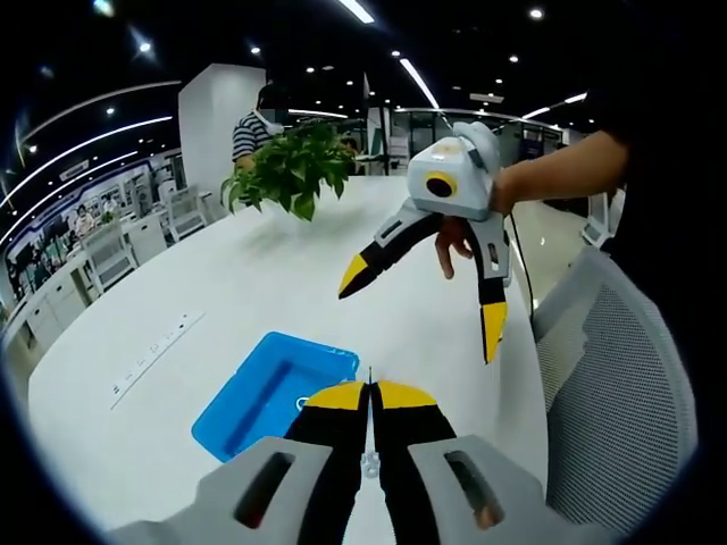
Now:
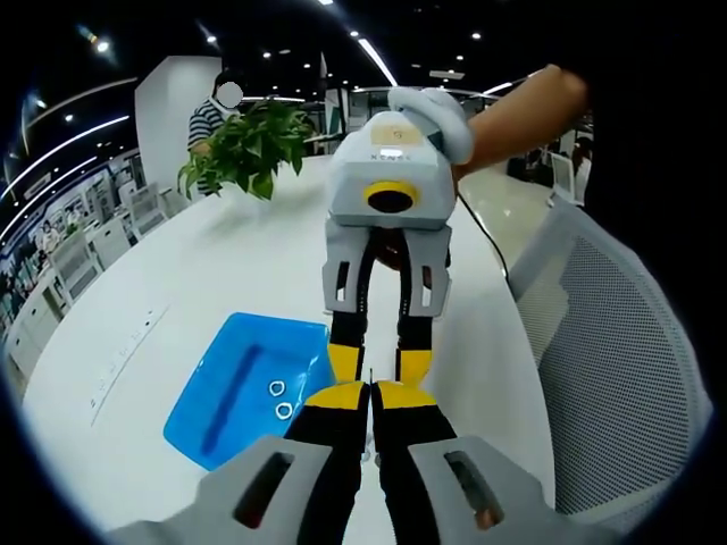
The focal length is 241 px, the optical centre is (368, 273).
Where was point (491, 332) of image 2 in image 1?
[508, 371]
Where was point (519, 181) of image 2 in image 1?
[557, 210]
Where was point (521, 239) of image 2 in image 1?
[552, 274]
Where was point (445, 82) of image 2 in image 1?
[485, 105]
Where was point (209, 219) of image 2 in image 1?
[248, 232]
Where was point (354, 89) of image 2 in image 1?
[396, 108]
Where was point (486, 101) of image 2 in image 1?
[525, 126]
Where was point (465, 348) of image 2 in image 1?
[481, 384]
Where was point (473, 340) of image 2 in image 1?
[490, 377]
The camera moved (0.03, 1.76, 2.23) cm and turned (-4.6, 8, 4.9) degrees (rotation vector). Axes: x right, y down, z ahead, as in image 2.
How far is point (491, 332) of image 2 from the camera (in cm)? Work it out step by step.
Match in image 1: (508, 371)
Lens distortion: too large to triangulate
Depth by eye: about 26.8 cm
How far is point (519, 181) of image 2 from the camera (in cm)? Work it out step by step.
Match in image 1: (557, 210)
Lens distortion: too large to triangulate
Depth by eye: about 426.2 cm
